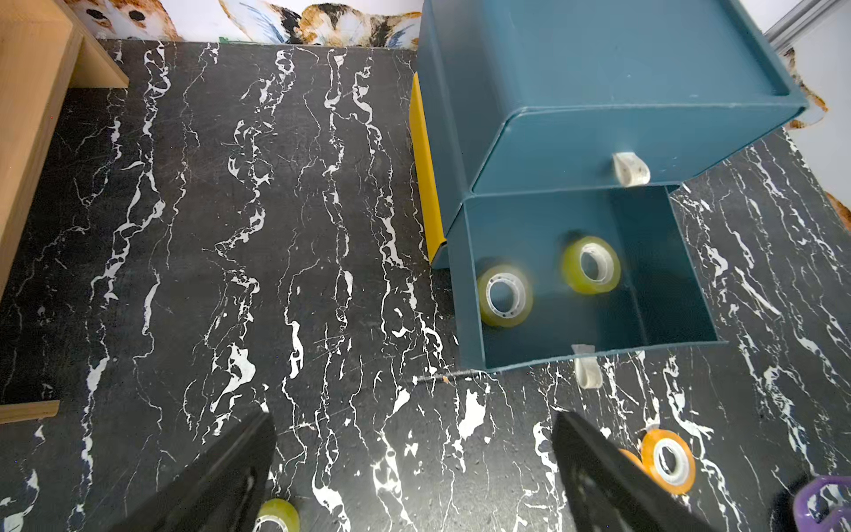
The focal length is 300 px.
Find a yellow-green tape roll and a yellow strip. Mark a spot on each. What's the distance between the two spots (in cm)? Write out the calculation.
Yellow-green tape roll: at (589, 246), depth ≈ 28.1 cm
Yellow strip: at (435, 239), depth ≈ 30.6 cm
Difference in the image plane ≈ 14.4 cm
Depth difference = 30.6 − 28.1 = 2.5 cm
Straight-line distance = √(difference in the image plane² + depth difference²) = √(14.4² + 2.5²) = 14.6 cm
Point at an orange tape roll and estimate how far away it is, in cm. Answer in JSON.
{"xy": [675, 479], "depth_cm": 30.6}
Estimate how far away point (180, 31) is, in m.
0.423
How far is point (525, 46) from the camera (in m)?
0.158
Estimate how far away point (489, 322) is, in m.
0.264
